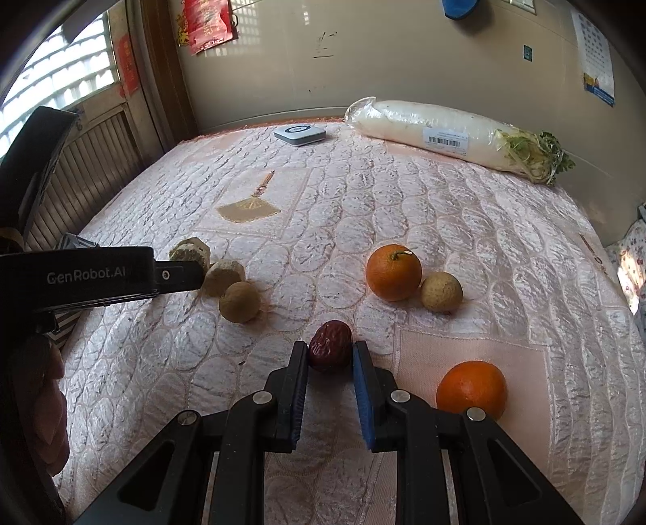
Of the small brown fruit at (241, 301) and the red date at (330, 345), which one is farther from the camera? The small brown fruit is deeper.
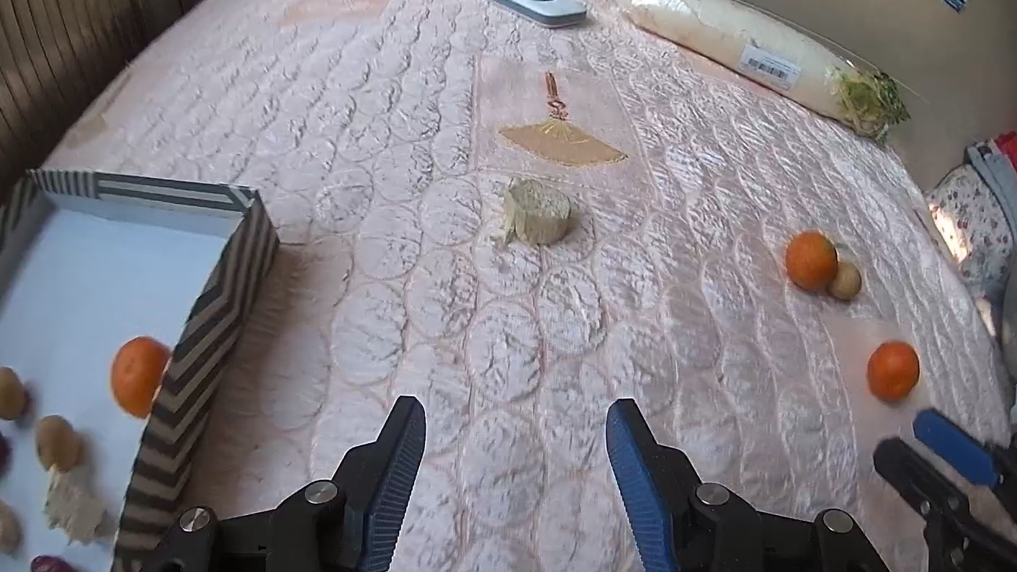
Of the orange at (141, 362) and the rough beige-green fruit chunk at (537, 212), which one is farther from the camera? The rough beige-green fruit chunk is deeper.
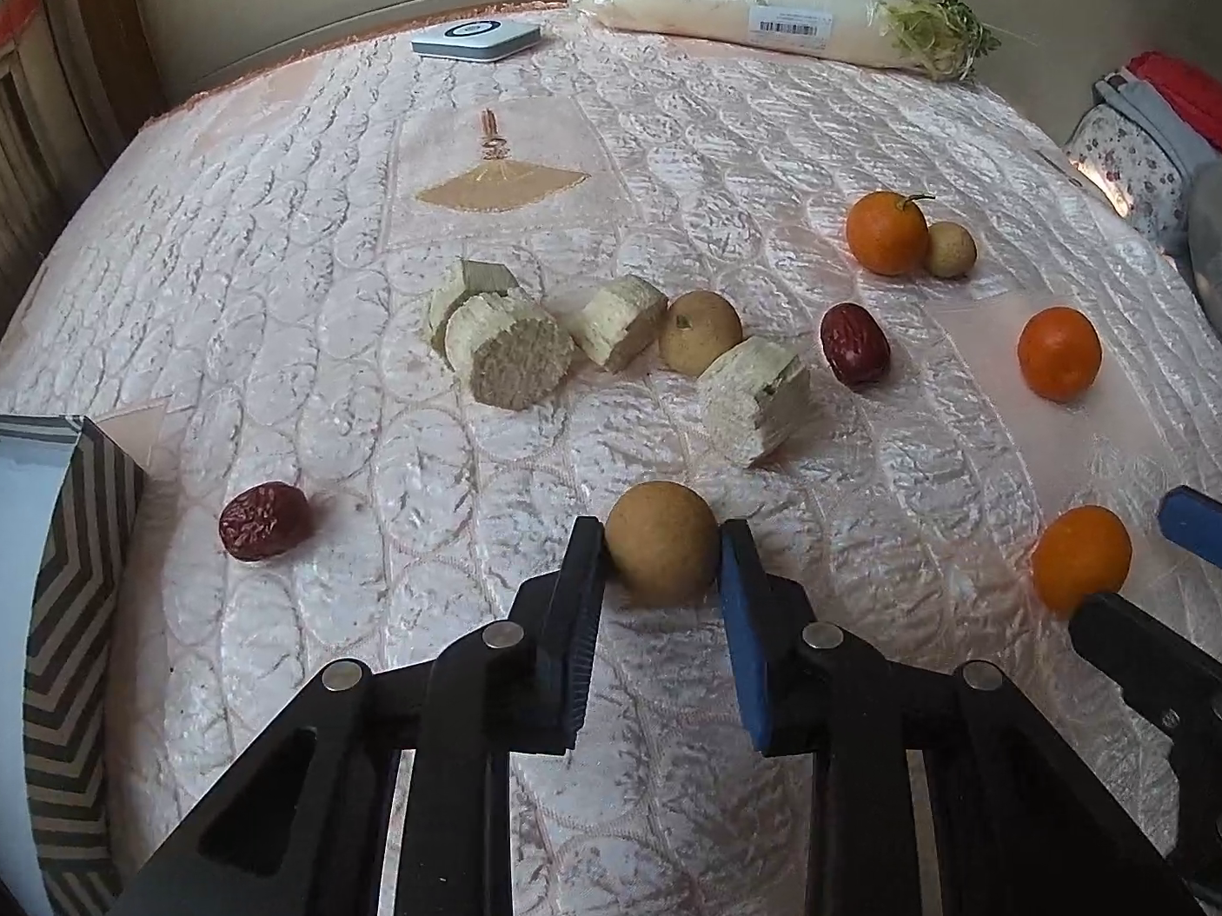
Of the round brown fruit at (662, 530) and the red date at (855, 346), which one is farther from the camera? The red date is deeper.
